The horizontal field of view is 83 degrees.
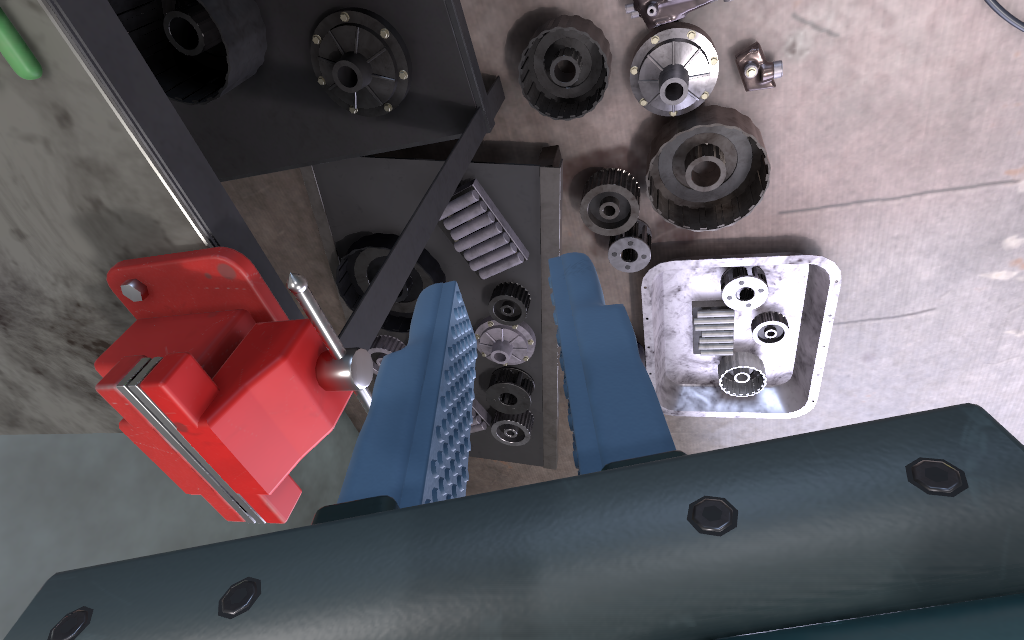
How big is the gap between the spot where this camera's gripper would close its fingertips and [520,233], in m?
1.091

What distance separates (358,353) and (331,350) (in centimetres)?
1.8

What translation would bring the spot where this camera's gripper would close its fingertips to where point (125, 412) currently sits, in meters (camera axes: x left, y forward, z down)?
(0.230, 0.196, 0.060)

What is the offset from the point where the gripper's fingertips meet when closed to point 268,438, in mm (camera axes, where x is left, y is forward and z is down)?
(157, 224, 81)

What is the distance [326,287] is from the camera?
158.0cm

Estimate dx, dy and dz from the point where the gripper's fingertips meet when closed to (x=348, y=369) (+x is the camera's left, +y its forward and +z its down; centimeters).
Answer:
(10.9, 23.8, 3.8)

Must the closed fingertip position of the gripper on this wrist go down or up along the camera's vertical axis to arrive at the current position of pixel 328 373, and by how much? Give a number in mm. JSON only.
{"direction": "down", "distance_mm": 41}

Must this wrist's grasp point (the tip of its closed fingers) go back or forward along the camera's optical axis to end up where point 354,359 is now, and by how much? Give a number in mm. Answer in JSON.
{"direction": "forward", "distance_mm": 241}

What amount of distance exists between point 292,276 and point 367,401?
0.365ft

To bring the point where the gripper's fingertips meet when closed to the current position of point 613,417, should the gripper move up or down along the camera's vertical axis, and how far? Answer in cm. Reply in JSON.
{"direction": "down", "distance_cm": 2.0}

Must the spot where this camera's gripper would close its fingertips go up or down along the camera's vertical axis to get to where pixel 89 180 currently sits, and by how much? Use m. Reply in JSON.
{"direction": "up", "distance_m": 0.091}

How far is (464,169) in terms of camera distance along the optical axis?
35.91 inches

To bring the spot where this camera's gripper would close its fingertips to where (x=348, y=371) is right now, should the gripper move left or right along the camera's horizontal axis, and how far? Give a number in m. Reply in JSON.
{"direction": "left", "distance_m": 0.109}

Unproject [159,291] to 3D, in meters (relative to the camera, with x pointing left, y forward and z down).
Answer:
(0.266, 0.441, -0.022)

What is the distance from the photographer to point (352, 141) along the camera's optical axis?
109.1cm

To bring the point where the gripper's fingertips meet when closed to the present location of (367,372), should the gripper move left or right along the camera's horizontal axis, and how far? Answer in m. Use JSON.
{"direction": "left", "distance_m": 0.101}

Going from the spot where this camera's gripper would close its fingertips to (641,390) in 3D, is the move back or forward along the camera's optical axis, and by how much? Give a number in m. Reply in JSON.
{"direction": "back", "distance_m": 0.058}

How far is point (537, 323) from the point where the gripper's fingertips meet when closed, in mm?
1236

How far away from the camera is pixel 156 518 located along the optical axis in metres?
1.264
